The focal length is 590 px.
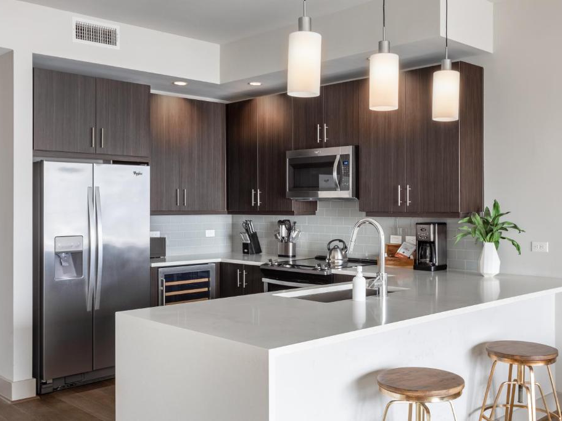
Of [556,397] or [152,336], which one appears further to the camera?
[556,397]

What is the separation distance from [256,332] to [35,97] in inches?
119

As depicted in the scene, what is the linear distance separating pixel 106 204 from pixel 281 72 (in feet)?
5.80

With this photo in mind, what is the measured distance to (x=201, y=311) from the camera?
2701 mm

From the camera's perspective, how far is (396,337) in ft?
9.32

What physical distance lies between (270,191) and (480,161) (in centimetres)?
195

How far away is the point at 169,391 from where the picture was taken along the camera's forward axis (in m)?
2.51

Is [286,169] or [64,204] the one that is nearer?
[64,204]

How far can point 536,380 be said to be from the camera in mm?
3840

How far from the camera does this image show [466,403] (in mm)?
3288

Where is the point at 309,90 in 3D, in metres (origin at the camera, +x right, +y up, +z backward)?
(0.11, 0.47, -2.33)

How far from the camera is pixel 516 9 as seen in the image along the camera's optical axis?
13.6ft

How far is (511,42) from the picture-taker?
13.7 ft

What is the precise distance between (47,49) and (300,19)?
272 centimetres

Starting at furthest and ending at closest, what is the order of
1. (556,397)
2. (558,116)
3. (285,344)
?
(558,116) → (556,397) → (285,344)

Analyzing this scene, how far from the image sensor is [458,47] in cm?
412

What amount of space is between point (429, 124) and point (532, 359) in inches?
74.1

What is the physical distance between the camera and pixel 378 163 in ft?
15.1

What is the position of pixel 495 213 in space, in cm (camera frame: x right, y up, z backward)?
(146, -2, -401)

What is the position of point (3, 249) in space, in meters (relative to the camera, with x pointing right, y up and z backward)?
(-2.06, -0.29, -4.42)

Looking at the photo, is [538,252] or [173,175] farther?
[173,175]

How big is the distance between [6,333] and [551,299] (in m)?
3.88

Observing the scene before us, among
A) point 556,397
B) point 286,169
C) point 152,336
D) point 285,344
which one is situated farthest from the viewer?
point 286,169
